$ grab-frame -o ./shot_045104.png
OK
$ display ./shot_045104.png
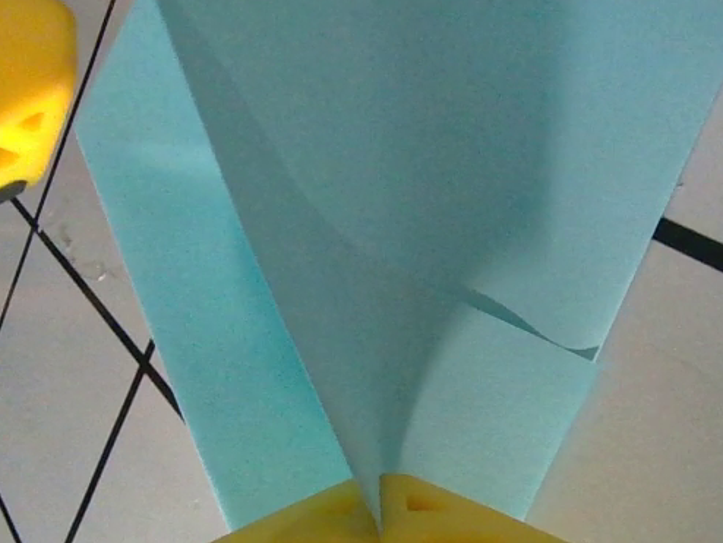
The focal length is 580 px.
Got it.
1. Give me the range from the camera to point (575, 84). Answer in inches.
4.2 inches from the camera.
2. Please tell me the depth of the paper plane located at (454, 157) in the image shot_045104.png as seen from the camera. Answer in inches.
That's 4.4 inches.
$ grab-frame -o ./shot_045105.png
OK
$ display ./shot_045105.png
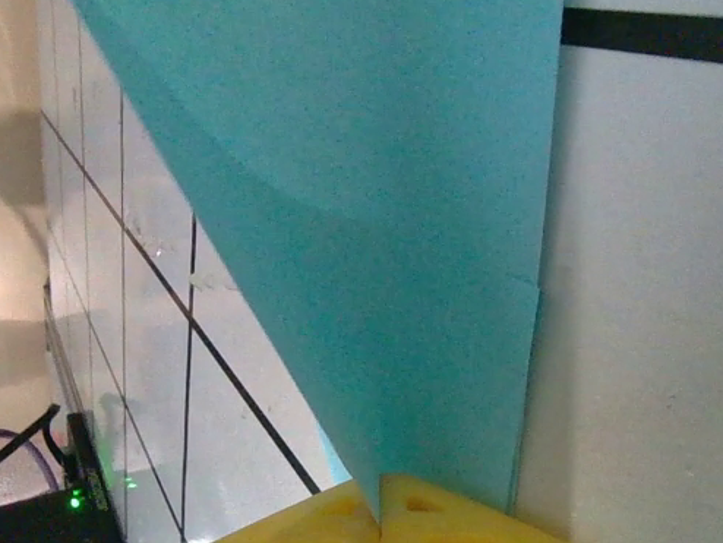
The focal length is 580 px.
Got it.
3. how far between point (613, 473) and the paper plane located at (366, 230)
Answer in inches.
Close to 1.7 inches.
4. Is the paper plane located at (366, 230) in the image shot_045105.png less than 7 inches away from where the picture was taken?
yes
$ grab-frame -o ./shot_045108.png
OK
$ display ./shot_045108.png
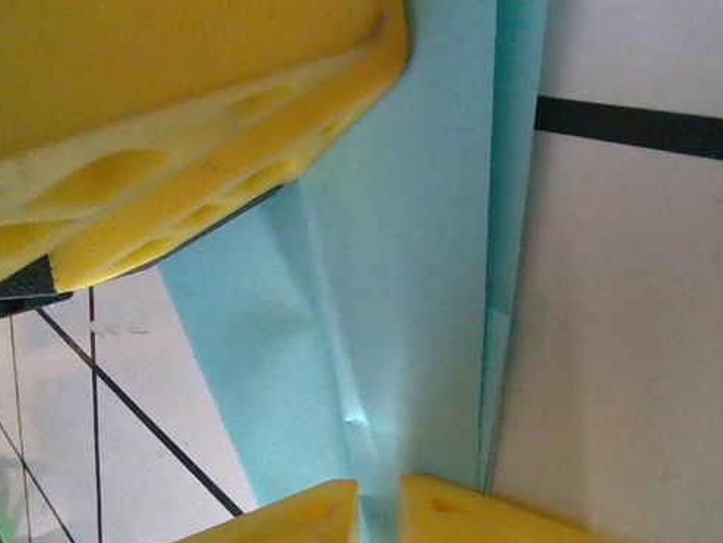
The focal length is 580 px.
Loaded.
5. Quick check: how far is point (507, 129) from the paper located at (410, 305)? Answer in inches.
I'd say 1.1 inches.
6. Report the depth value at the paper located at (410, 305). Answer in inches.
Roughly 3.3 inches.
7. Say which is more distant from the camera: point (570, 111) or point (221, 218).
point (221, 218)
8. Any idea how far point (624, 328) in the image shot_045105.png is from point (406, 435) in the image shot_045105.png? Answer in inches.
~1.4 inches
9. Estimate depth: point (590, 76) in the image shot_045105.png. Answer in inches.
Its depth is about 2.6 inches.
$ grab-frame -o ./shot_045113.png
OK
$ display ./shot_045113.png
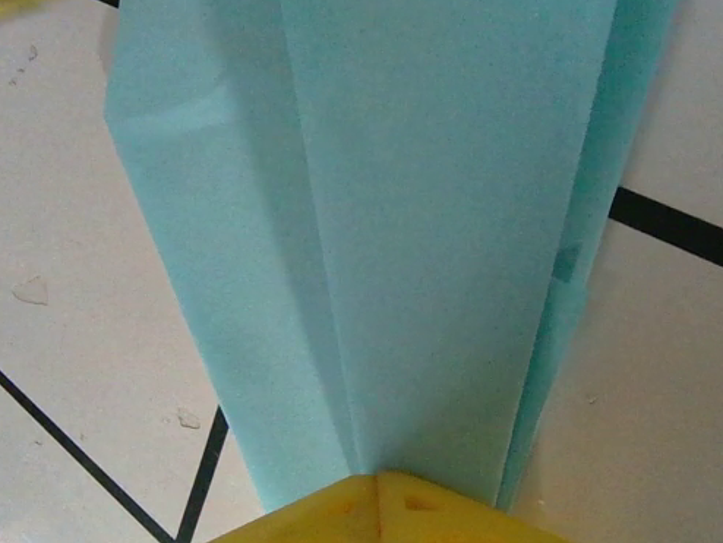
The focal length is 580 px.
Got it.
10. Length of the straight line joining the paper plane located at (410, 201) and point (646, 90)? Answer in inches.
Looks like 1.2 inches.
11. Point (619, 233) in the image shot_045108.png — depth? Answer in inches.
2.6 inches.
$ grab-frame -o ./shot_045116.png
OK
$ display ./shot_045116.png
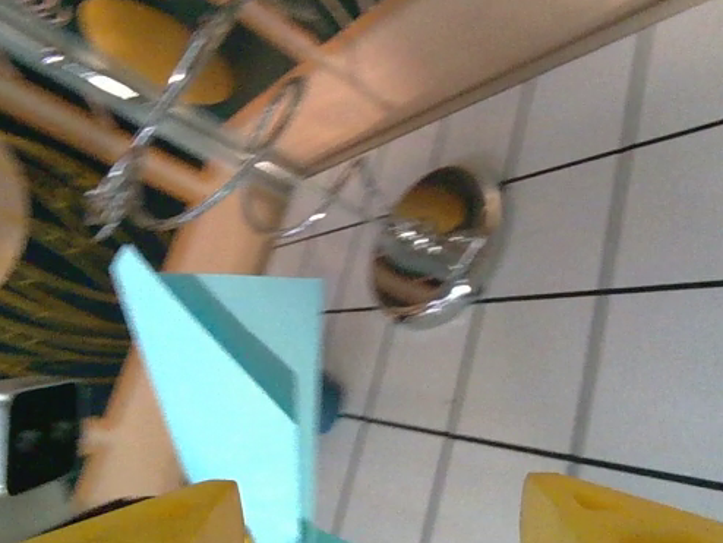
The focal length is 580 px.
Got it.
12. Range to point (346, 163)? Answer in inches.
The depth is 27.9 inches.
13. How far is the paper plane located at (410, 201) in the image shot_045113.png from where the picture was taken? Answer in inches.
Estimated at 3.1 inches.
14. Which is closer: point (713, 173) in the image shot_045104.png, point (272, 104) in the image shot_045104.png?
Point (713, 173) in the image shot_045104.png is the nearer one.
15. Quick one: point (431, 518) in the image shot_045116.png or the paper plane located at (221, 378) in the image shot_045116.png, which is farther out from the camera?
Point (431, 518) in the image shot_045116.png is deeper.
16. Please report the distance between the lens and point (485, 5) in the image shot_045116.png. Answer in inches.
That's 18.9 inches.
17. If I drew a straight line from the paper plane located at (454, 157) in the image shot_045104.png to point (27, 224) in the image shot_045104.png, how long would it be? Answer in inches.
Around 8.0 inches, point to point.
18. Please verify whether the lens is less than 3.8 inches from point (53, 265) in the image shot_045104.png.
no
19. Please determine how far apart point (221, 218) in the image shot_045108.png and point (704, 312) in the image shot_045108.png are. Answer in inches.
Roughly 2.8 inches in a straight line.
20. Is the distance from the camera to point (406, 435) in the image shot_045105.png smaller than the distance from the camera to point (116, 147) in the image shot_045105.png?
yes
